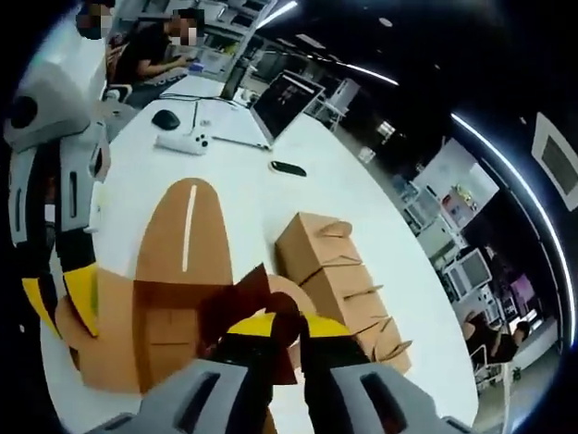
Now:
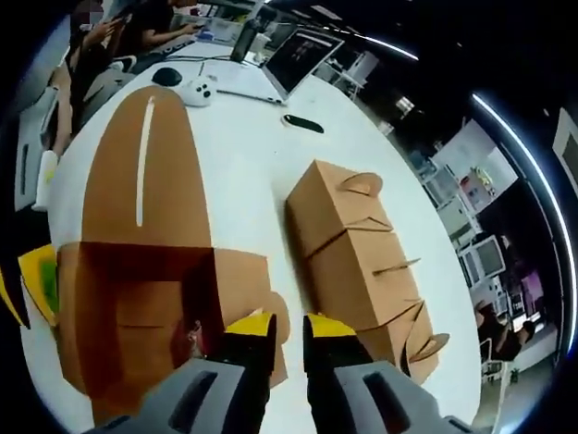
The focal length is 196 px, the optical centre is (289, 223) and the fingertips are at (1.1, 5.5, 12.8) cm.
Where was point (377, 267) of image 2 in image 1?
[347, 293]
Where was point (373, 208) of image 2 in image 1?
[344, 247]
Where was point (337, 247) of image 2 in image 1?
[316, 280]
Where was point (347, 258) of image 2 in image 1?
[324, 288]
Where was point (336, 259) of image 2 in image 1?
[316, 289]
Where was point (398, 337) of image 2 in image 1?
[367, 344]
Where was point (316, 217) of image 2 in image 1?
[300, 257]
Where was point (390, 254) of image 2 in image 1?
[359, 283]
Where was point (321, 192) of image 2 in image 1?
[303, 239]
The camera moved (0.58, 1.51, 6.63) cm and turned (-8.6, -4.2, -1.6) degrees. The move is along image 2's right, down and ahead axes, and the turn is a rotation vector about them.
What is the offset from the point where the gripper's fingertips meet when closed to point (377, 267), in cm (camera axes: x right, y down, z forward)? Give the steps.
Same point in image 1: (347, 293)
Lens distortion: too large to triangulate
Estimated depth ≈ 17.0 cm
Right of the camera ≈ 8.5 cm
Down from the camera ≈ 4.3 cm
From the fingertips = (right, down, depth) - fingertips = (8.5, 4.3, 17.0) - (1.1, 5.5, 12.8) = (7.4, -1.2, 4.2) cm
If I closed now, would that point be between the fingertips? no
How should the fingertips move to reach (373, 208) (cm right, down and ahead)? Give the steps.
Same point in image 1: (344, 247)
Lens distortion: too large to triangulate
Estimated depth ≈ 21.9 cm
Right of the camera ≈ 10.1 cm
Down from the camera ≈ -1.8 cm
From the fingertips = (right, down, depth) - fingertips = (10.1, -1.8, 21.9) - (1.1, 5.5, 12.8) = (9.0, -7.3, 9.1) cm
If I closed now, would that point be between the fingertips? no
